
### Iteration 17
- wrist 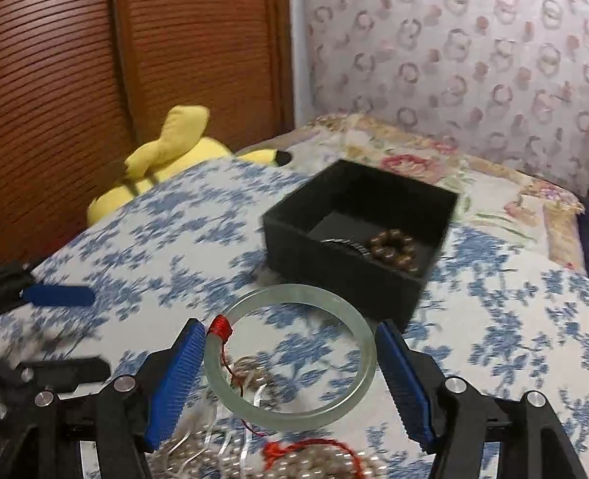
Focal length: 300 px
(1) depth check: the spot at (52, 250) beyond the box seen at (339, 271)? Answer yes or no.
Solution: yes
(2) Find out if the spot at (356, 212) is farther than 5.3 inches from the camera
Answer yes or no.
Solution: yes

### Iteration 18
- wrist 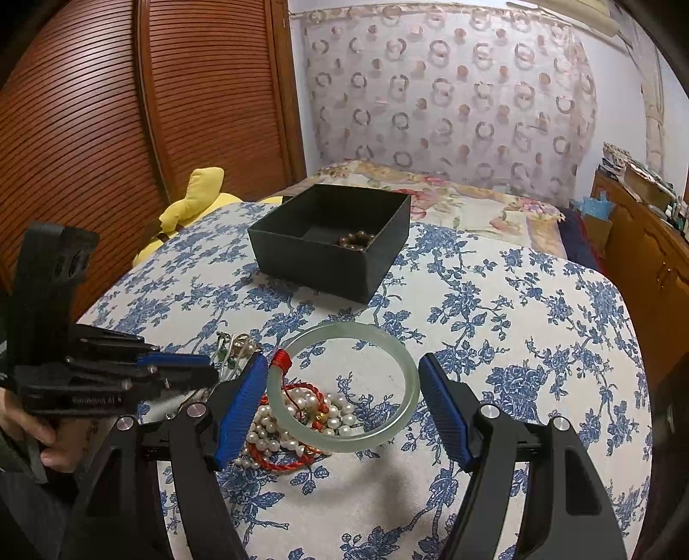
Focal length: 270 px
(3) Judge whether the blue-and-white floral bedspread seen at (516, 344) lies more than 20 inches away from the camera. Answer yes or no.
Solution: no
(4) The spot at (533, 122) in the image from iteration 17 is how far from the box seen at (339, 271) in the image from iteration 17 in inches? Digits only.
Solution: 80.3
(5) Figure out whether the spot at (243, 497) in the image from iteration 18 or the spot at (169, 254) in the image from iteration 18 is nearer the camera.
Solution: spot at (243, 497) in the image from iteration 18

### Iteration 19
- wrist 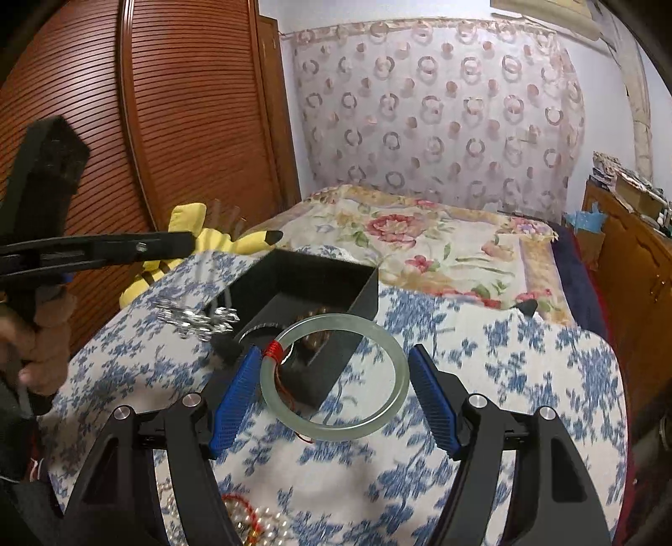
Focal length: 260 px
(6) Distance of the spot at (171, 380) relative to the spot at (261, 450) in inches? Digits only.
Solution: 5.2
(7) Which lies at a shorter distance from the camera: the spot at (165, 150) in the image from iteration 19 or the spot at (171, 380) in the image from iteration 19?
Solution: spot at (171, 380) in the image from iteration 19
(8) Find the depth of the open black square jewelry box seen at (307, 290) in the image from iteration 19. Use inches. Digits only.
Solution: 11.6

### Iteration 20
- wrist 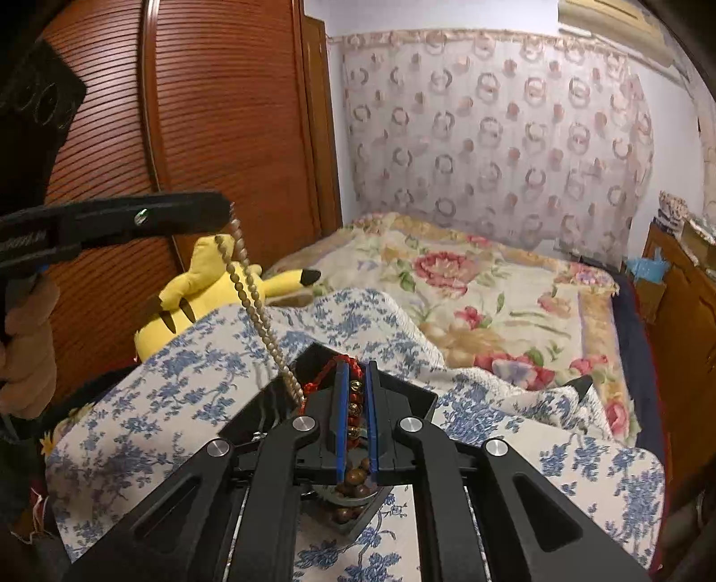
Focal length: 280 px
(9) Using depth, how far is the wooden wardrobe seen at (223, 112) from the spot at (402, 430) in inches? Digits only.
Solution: 41.7
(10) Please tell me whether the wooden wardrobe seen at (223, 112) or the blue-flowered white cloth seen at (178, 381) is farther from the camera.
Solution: wooden wardrobe
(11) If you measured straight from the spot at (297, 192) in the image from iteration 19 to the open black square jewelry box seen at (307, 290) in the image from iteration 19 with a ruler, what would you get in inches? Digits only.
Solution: 81.0
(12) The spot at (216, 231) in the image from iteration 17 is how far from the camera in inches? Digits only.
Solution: 12.3

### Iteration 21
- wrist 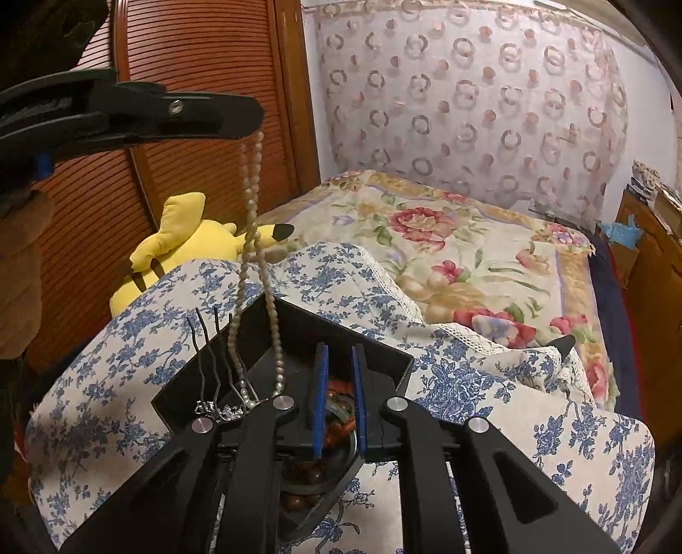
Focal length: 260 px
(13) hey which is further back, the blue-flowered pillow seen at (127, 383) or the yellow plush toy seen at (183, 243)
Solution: yellow plush toy
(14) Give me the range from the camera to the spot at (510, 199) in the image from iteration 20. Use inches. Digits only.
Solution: 62.3
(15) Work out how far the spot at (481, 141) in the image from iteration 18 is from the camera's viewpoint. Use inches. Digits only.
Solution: 60.7
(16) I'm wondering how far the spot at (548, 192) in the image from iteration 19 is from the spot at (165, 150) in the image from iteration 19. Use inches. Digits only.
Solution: 90.7
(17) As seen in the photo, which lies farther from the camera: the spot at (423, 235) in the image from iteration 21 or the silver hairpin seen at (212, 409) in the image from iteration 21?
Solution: spot at (423, 235) in the image from iteration 21
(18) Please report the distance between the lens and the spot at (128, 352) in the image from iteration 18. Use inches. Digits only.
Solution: 5.9
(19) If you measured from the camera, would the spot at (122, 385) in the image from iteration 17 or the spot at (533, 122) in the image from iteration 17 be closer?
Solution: spot at (122, 385) in the image from iteration 17
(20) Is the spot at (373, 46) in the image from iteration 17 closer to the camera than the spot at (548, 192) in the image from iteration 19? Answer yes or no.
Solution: no
